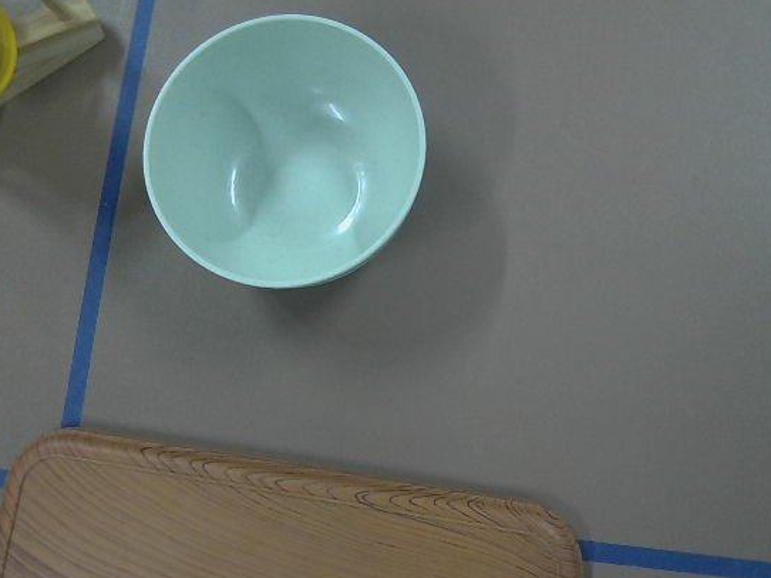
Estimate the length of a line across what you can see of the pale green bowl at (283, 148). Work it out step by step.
True size ≈ 13.5 cm
Edges: (142, 151), (426, 151)
Size in pixels = 426 − 142 = 284 px
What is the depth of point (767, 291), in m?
0.35
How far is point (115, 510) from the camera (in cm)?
34.0
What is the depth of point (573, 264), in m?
0.36
